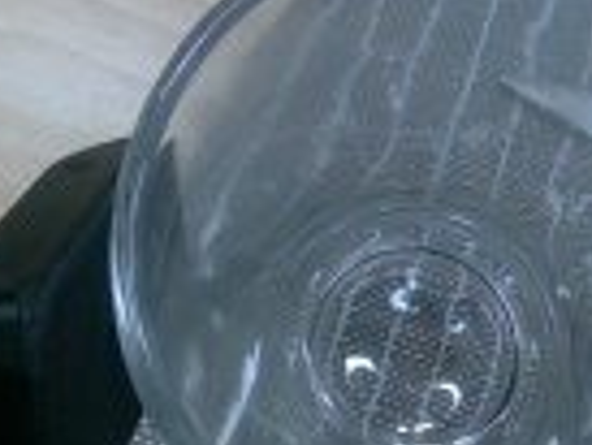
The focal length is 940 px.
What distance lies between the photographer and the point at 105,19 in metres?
0.227

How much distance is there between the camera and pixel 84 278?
0.080 m

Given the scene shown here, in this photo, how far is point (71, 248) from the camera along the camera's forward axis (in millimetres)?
79

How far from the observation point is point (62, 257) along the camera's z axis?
78 millimetres

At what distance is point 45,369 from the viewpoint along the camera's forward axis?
7.3 cm

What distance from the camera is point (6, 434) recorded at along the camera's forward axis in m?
0.075
